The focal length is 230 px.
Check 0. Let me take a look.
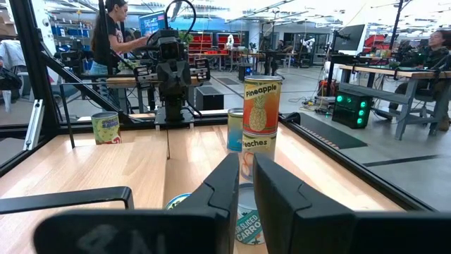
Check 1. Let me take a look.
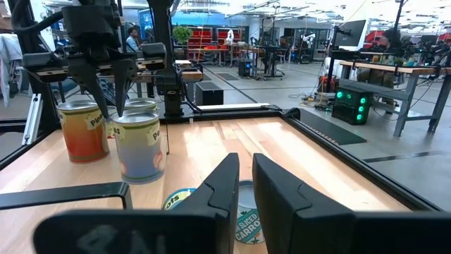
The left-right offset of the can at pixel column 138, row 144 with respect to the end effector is 13.7 centimeters left.
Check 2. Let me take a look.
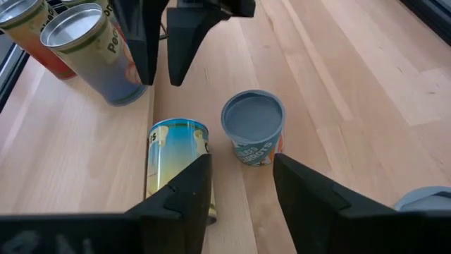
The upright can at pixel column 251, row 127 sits 23.0 centimeters from the camera.
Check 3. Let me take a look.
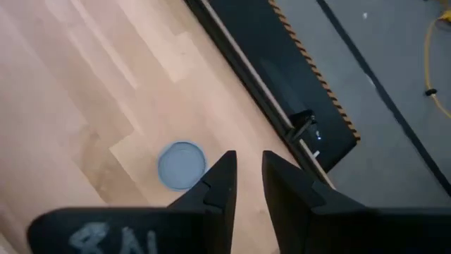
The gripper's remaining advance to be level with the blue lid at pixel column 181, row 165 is 16.1 centimeters.
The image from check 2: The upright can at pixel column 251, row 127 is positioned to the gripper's right.
